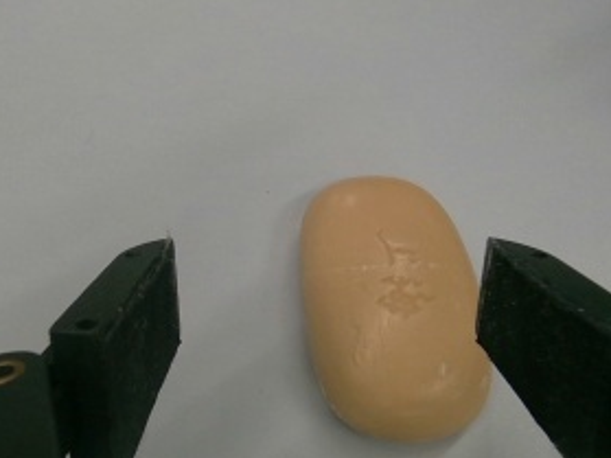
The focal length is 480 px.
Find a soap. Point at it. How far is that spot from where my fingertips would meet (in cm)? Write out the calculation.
Where the fingertips would meet: at (318, 275), depth ≈ 11.4 cm
Soap: at (393, 305), depth ≈ 14.3 cm
Forward = object depth - fingertip depth = 14.3 - 11.4 = 2.9 cm
Right of the fingertips ≈ 2.5 cm
Down from the fingertips ≈ 1.1 cm
Total distance = √(forward² + right² + down²) = √(2.9² + 2.5² + 1.1²) = 4.0 cm
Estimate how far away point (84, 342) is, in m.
0.067
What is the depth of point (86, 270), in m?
0.171
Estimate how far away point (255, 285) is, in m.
0.171
